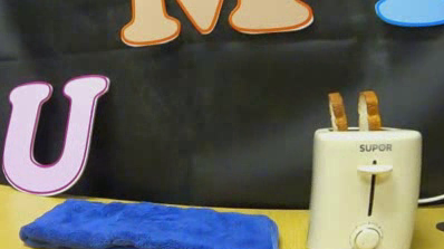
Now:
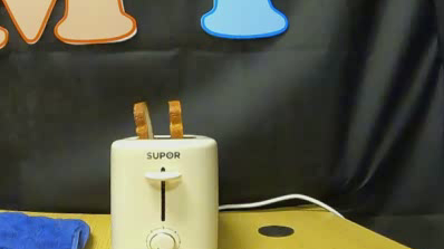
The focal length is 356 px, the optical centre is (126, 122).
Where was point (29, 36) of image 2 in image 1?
[203, 26]
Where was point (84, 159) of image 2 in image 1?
[259, 152]
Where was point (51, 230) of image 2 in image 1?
[248, 227]
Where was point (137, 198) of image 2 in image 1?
[345, 192]
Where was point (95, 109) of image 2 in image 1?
[272, 101]
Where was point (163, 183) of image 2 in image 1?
[374, 177]
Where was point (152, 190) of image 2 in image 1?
[362, 184]
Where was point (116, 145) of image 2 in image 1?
[321, 137]
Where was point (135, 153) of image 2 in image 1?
[345, 145]
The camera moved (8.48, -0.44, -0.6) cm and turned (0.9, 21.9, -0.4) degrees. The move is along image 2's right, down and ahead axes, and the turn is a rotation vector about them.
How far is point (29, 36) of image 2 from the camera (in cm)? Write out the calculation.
Same point in image 1: (203, 26)
Lens distortion: too large to triangulate
Depth ≈ 65.1 cm
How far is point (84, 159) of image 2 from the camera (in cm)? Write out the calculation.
Same point in image 1: (259, 152)
Lens distortion: too large to triangulate
Depth ≈ 67.9 cm
